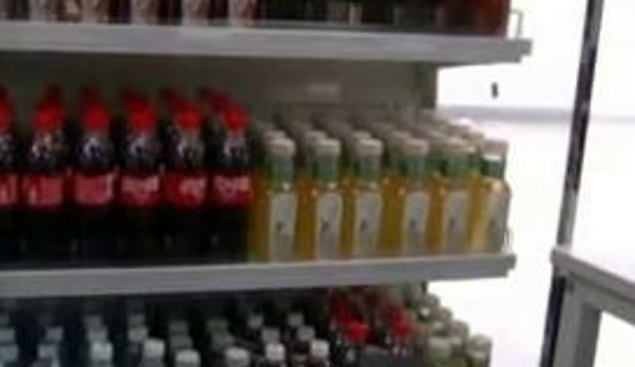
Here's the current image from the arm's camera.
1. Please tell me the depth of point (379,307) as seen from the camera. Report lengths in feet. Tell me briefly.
Relative to the camera, point (379,307) sits at a depth of 4.5 feet.
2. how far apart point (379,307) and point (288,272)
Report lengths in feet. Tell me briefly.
The direct distance between point (379,307) and point (288,272) works out to 0.8 feet.
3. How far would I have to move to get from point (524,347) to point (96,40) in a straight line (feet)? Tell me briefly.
The real-world distance between point (524,347) and point (96,40) is approximately 4.7 feet.
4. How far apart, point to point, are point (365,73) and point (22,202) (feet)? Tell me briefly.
The distance separating point (365,73) and point (22,202) is roughly 2.5 feet.
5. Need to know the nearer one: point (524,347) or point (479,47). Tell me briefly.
Weighing point (524,347) against point (479,47) for camera distance, the nearer is point (479,47).
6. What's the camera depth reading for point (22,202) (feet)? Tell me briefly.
Point (22,202) has a depth from the camera of 3.5 feet.
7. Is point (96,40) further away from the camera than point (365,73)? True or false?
false
